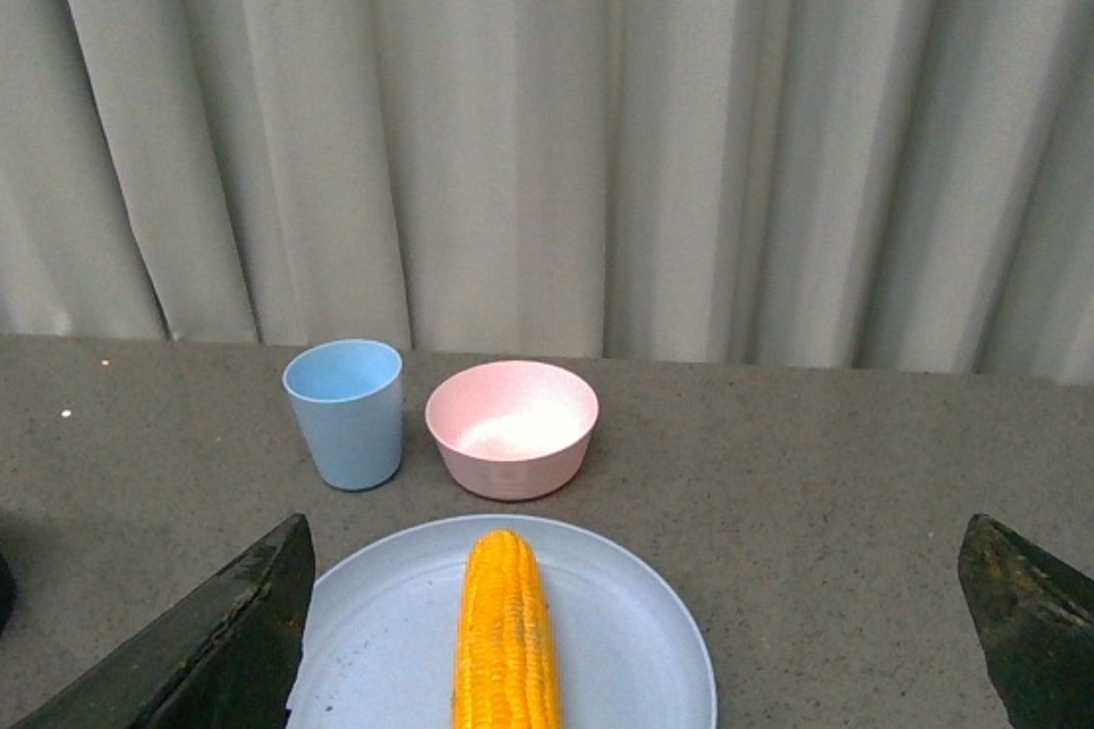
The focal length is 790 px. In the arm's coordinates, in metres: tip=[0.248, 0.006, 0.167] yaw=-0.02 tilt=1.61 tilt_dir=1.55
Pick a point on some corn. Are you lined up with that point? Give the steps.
Corn: pixel (505, 708)
Going straight down, the gripper lands: below the picture
Gap right in the picture: about -0.037 m
Gap up in the picture: about 0.150 m
Picture right, in the arm's axes = (cos(yaw), sin(yaw)) = (cos(-0.02), sin(-0.02)) = (1.000, -0.020)
Picture up, in the arm's axes = (-sin(yaw), cos(yaw)) = (0.020, 1.000)
Move = gap right * picture right + gap up * picture up = -0.037 * (1.000, -0.020) + 0.150 * (0.020, 1.000) = (-0.034, 0.151) m
New position = tip + move = (0.248, 0.006) + (-0.034, 0.151) = (0.214, 0.157) m
Distance to move = sqrt((-0.034)^2 + 0.151^2) = 0.155 m
Lined up (within 0.02 m)? 0.155 >= 0.02, so no
